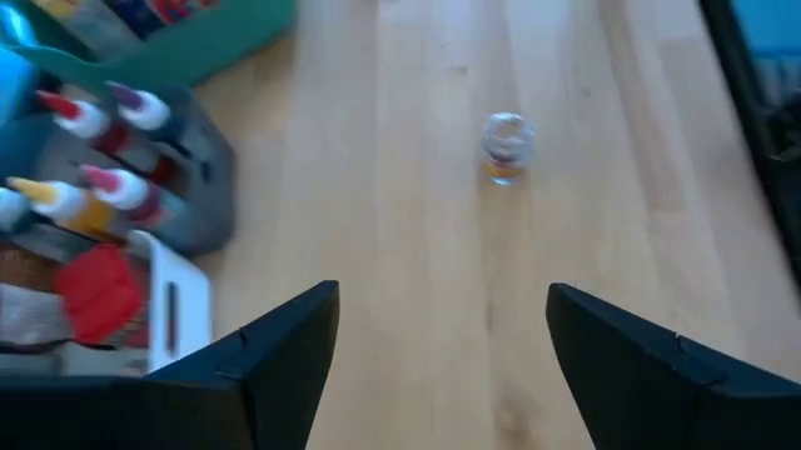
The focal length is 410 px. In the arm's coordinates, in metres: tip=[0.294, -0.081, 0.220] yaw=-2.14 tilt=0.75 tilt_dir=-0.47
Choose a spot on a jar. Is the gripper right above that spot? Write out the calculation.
Jar: pixel (506, 148)
Going straight down, the gripper lands at: (445, 365)
Offset right in the picture ≈ 0.055 m
Offset up in the picture ≈ 0.160 m
Picture right, in the arm's axes = (cos(yaw), sin(yaw)) = (cos(-2.14), sin(-2.14)) = (-0.539, -0.842)
Picture up, in the arm's axes = (-sin(yaw), cos(yaw)) = (0.842, -0.539)
Move = offset right × picture right + offset up × picture up = 0.055 × (-0.539, -0.842) + 0.160 × (0.842, -0.539) = (0.105, -0.133) m
Target = tip + move = (0.294, -0.081) + (0.105, -0.133) = (0.399, -0.214) m
Length of the move = √(0.105² + (-0.133)²) = 0.169 m
Lined up (within 0.02 m)? 0.169 ≥ 0.02, so no
